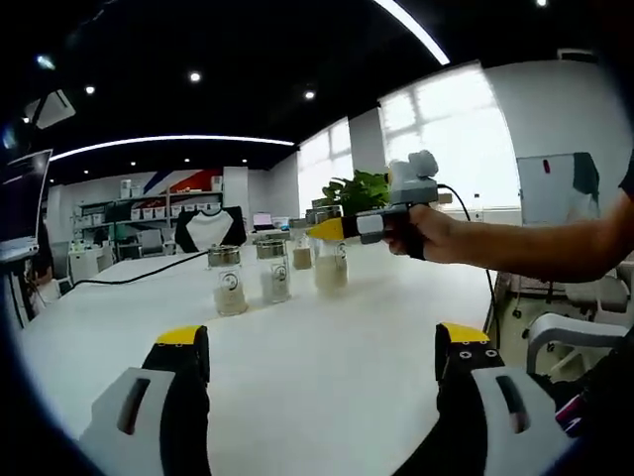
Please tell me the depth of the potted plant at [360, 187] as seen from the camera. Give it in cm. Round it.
The camera is 97 centimeters from the potted plant at [360, 187].
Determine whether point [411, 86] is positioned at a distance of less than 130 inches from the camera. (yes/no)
yes
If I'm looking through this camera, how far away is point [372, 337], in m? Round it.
I'd estimate 0.18 meters.
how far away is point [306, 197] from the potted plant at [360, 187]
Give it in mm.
It's about 3432 millimeters.
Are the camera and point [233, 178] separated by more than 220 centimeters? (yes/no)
yes
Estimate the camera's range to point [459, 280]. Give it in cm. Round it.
Roughly 30 centimeters from the viewpoint.
